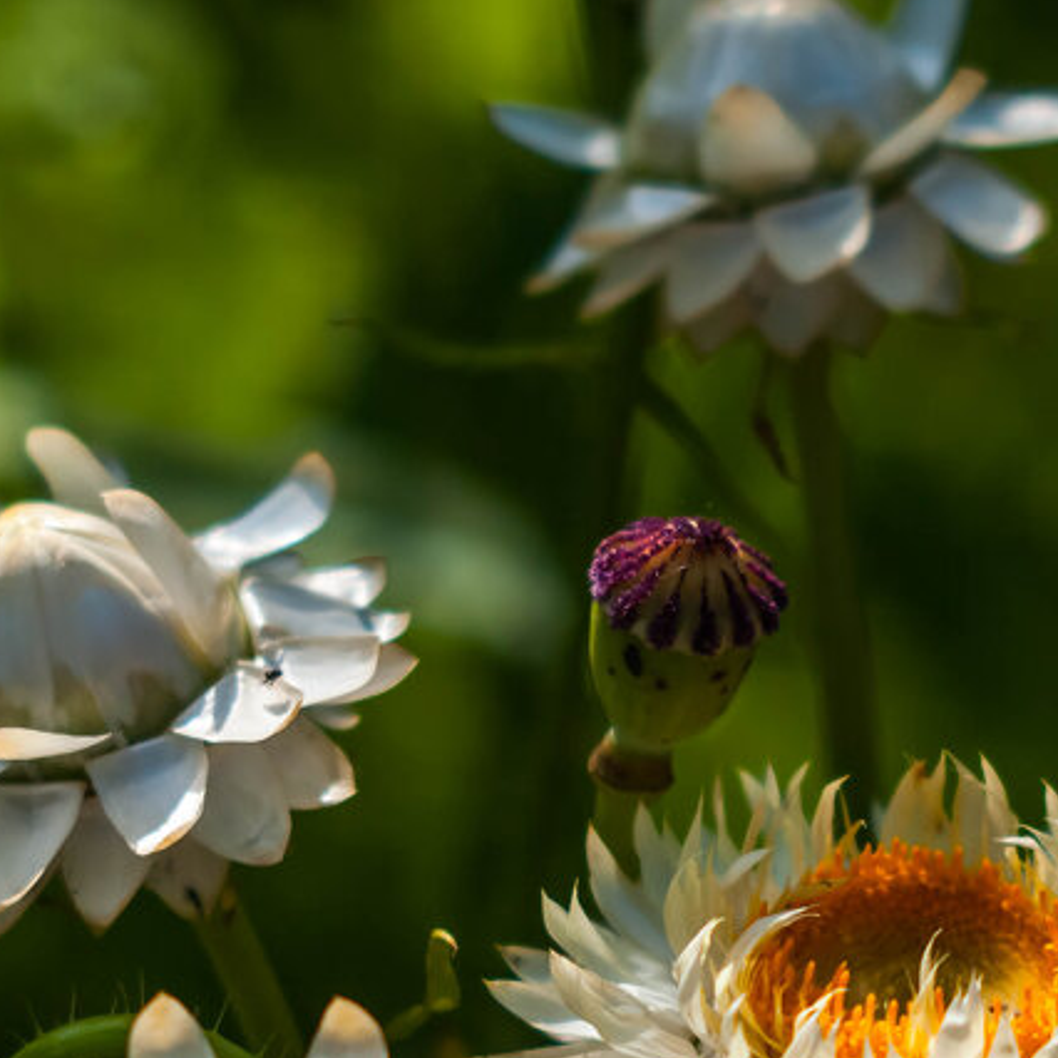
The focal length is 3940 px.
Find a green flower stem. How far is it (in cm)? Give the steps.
Position in the image: (835, 584)
Endpoints: (808, 346), (855, 795)
Size in pixels = sqrt((855 - 808)^2 + (795 - 346)^2) = 451 px
Real size ≈ 3.0 cm
Distance = focal length * real size / size in pixels = 3940 * 3.0 / 451 = 26.2 cm
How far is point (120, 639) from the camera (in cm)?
23.3
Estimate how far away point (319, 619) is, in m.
0.24
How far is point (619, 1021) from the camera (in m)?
0.22
